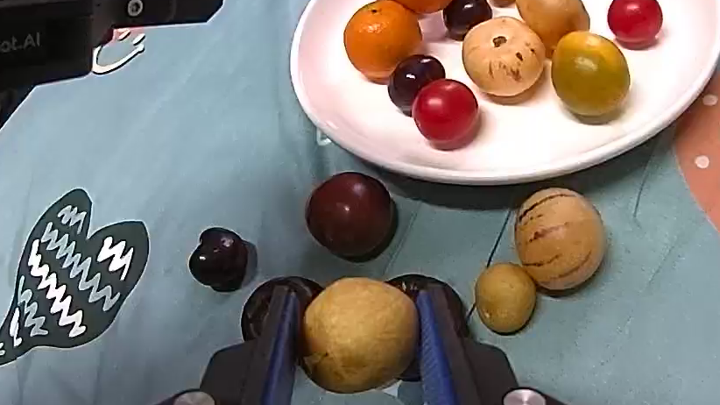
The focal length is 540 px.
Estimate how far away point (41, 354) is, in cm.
28.5
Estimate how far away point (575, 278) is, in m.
0.196
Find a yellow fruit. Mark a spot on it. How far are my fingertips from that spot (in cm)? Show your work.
Where the fingertips would meet: pixel (365, 315), depth: about 12.9 cm
Yellow fruit: pixel (360, 333), depth: about 10.7 cm
Ahead = object depth - fingertip depth = 10.7 - 12.9 = -2.2 cm
Right of the fingertips: about -0.1 cm
Down from the fingertips: about -0.2 cm
Distance = sqrt(ahead^2 + right^2 + down^2) = sqrt((-2.2)^2 + (-0.1)^2 + (-0.2)^2) = 2.2 cm
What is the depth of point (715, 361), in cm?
17.0
